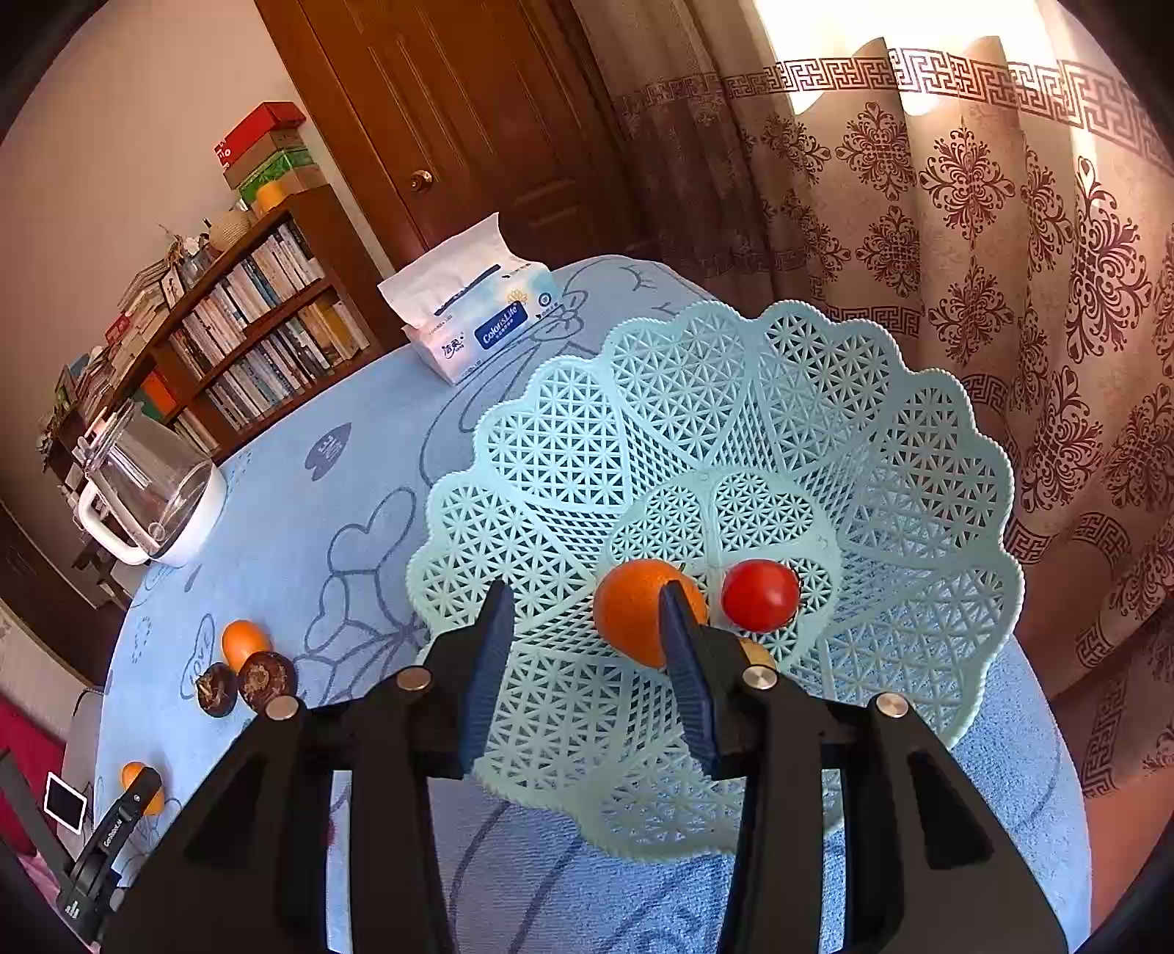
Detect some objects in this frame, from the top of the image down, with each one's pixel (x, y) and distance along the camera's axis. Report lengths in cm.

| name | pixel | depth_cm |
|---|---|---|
| book | [263, 257] | 93.4 |
| wooden bookshelf | [351, 273] | 104.4 |
| book | [240, 280] | 96.1 |
| light blue plastic basket | [707, 440] | 21.2 |
| red tomato | [759, 595] | 14.0 |
| orange fruit | [241, 638] | 21.1 |

